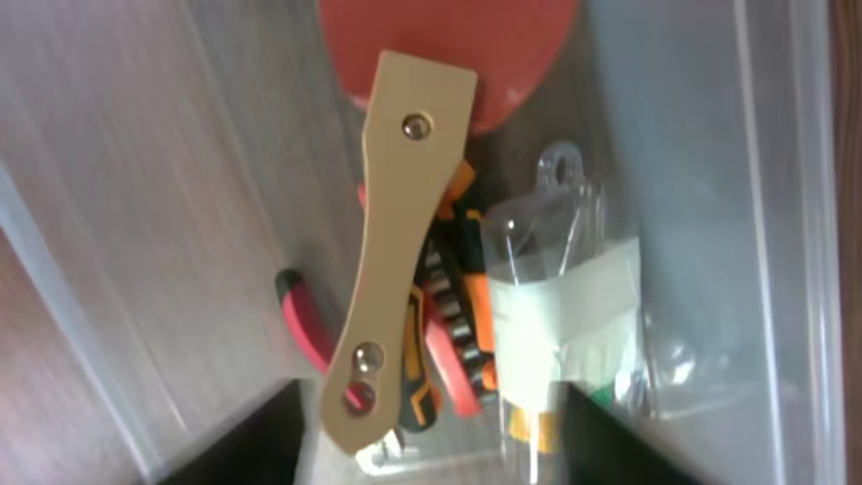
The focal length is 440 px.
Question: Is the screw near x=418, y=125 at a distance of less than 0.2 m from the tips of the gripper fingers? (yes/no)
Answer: Yes.

